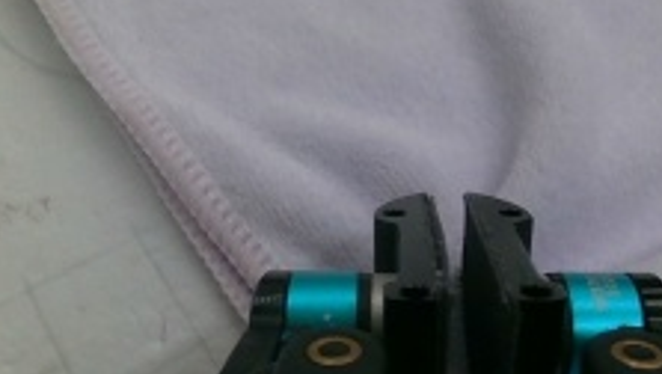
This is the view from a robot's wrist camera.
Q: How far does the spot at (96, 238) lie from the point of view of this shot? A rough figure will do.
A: I'd estimate 5 inches.
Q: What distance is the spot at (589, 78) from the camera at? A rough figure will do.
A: Roughly 6 inches.
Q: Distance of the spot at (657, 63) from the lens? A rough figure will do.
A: 6 inches from the camera.
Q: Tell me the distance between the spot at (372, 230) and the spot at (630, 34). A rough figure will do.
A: That's roughly 4 inches.
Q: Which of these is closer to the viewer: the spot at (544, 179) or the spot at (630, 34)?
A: The spot at (544, 179) is closer.
